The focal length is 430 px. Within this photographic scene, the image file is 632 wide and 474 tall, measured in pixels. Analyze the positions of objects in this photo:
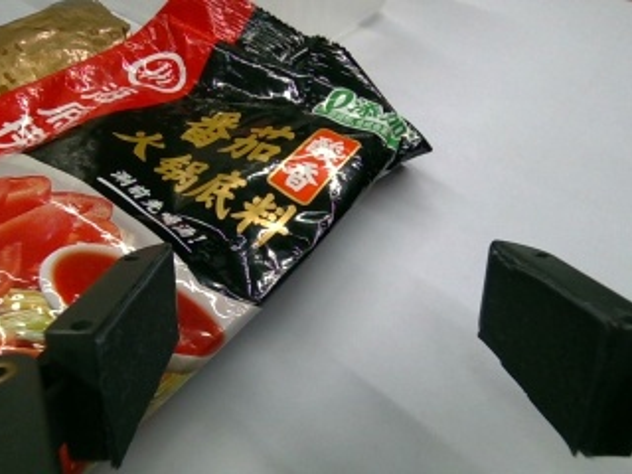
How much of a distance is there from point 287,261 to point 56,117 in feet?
0.375

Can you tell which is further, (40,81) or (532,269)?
(40,81)

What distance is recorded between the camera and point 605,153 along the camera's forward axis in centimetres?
21.2

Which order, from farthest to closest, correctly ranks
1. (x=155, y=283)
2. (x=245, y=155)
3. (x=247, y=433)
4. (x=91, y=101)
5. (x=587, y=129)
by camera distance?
(x=587, y=129), (x=91, y=101), (x=245, y=155), (x=247, y=433), (x=155, y=283)

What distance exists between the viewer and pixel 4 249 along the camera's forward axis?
10.7 centimetres

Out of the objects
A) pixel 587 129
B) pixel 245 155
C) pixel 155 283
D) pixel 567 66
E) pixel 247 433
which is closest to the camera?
pixel 155 283

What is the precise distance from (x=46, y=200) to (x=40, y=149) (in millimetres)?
29

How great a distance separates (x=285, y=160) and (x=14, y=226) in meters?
0.083

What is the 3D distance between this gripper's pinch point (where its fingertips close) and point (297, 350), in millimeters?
36

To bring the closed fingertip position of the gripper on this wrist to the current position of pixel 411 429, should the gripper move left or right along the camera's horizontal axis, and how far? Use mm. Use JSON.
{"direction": "right", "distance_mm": 25}

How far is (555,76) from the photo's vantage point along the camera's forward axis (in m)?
0.255

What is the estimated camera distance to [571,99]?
239mm

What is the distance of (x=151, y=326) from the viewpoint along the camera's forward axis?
0.077 m

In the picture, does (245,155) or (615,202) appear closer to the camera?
(245,155)

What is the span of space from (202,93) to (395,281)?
0.377 ft

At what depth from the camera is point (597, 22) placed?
303 mm

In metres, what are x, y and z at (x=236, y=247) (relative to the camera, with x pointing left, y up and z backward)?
(0.024, -0.003, -0.126)

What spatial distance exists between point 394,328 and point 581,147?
14.5 cm

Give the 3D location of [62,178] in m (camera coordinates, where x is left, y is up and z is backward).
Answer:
(0.077, 0.018, -0.126)

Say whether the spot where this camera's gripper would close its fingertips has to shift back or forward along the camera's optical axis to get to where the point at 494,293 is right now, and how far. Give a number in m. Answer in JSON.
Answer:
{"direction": "back", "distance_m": 0.018}

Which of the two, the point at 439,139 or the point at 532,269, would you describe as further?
the point at 439,139

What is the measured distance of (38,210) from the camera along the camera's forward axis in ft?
0.381

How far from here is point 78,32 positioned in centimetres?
19.6

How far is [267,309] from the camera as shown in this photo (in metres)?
0.143

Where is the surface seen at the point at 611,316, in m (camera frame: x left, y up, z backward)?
(-0.045, -0.012, -0.068)

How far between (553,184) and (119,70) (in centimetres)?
20.0

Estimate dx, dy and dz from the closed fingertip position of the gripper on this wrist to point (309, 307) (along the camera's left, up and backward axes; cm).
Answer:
(0.5, -1.5, -3.2)
